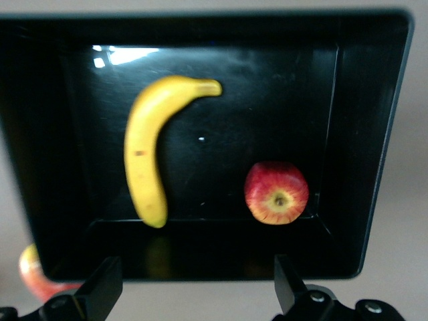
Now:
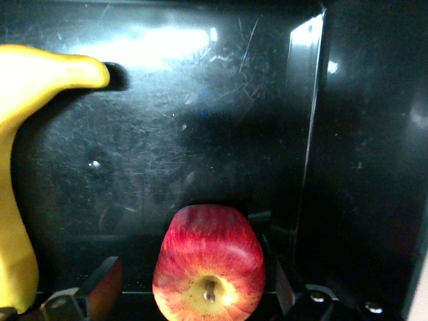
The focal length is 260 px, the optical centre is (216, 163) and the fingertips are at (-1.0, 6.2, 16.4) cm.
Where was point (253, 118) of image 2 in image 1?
[296, 109]
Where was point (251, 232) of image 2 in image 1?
[300, 171]
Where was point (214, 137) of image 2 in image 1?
[273, 121]
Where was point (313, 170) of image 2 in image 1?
[331, 136]
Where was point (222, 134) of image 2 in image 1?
[278, 119]
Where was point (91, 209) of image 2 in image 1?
[198, 166]
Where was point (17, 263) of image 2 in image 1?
[163, 195]
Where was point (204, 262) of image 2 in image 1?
[279, 184]
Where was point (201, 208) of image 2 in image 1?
[269, 161]
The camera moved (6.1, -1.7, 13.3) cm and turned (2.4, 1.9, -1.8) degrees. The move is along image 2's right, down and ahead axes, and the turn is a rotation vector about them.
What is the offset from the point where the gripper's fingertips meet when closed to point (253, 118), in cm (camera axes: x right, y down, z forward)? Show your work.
In image 1: (296, 109)
Lens distortion: small
Without the rotation = (296, 109) rotated by (-2.4, -1.9, 1.8) degrees = (288, 123)
Shift in x = 288 - 253 = 35 px
Pixels from centre = 288 - 216 = 72 px
Depth = (focal length × move right - pixels from centre × move ahead) / shift = (260 × 6.1 - 72 × 13.3) / 35 = (1586 - 957.6) / 35 = 628.4 / 35 = 18.0 cm
Right of the camera = (x - centre x) × depth / focal length = (253 - 216) × 18.0 / 260 = 2.6 cm
Down from the camera = (y - centre y) × depth / focal length = (118 - 163) × 18.0 / 260 = -3.1 cm
From the fingertips = (right, down, depth) - fingertips = (2.6, -3.1, 18.0) - (-1.0, 6.2, 16.4) = (3.6, -9.3, 1.6) cm
Between the fingers? no
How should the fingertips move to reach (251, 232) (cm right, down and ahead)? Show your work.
In image 1: (300, 171)
Lens distortion: small
Without the rotation = (300, 171) rotated by (-2.4, -1.9, 1.8) degrees = (290, 184)
Shift in y = 184 - 232 = -48 px
Pixels from centre = 184 - 163 = 21 px
Depth = (focal length × move down - pixels from centre × move ahead) / shift = (260 × (-1.7) - 21 × 13.3) / (-48) = (-442 - 279.3) / (-48) = -721.3 / (-48) = 15.0 cm
Right of the camera = (x - centre x) × depth / focal length = (251 - 216) × 15.0 / 260 = 2.0 cm
Down from the camera = (y - centre y) × depth / focal length = (232 - 163) × 15.0 / 260 = 4.0 cm
From the fingertips = (right, down, depth) - fingertips = (2.0, 4.0, 15.0) - (-1.0, 6.2, 16.4) = (3.0, -2.2, -1.4) cm
Between the fingers? no
